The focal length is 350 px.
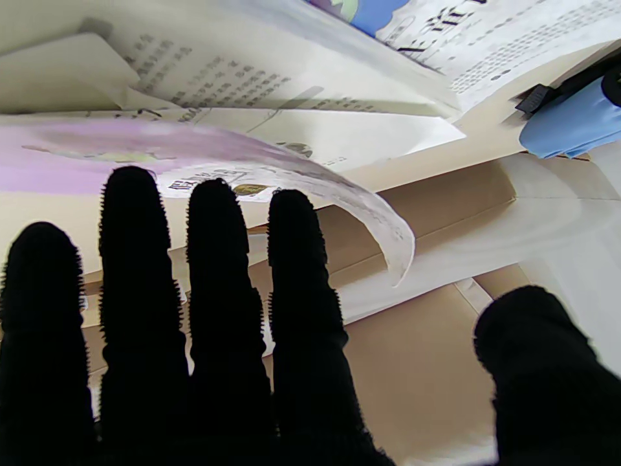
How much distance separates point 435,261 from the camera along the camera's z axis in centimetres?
60.5

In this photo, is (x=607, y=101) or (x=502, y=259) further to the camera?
(x=502, y=259)

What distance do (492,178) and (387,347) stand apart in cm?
36.8

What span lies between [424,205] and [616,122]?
0.296m

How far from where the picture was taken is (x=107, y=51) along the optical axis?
0.090 metres

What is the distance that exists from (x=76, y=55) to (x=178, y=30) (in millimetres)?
29

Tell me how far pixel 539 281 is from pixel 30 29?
731 millimetres

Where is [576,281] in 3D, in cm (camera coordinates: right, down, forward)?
(44.3, 8.3, 67.2)

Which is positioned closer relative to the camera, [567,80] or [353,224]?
[567,80]

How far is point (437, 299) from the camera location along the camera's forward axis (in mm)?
604

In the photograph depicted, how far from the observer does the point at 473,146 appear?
0.498 meters

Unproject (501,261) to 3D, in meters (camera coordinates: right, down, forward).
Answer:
(0.310, 0.047, 0.638)

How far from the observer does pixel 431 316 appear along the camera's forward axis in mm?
595

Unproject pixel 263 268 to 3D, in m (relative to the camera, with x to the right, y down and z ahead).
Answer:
(-0.077, 0.058, 0.564)

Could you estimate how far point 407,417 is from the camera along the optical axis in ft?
1.741

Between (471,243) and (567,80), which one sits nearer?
(567,80)

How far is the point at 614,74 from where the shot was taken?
0.332 metres

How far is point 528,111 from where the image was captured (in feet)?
1.333

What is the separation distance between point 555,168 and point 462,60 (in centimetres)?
71.5

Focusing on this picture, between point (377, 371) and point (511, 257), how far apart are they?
30.1cm

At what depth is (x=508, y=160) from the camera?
2.378 feet
